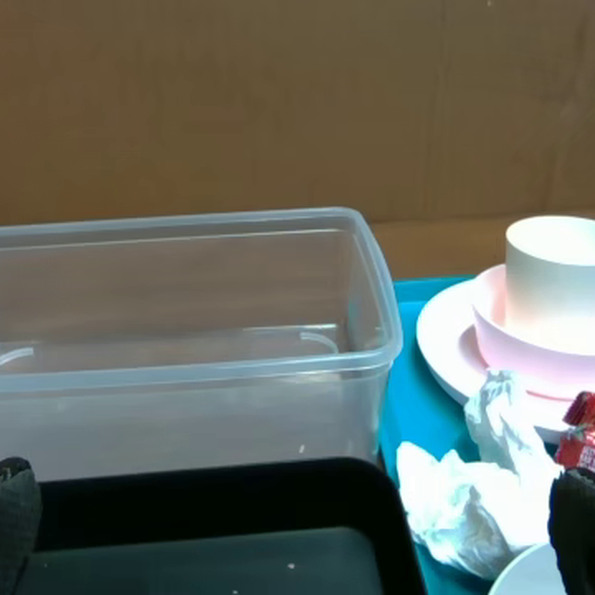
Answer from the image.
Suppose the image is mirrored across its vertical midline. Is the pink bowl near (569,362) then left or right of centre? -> Left.
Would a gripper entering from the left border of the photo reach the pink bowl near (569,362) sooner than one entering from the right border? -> No.
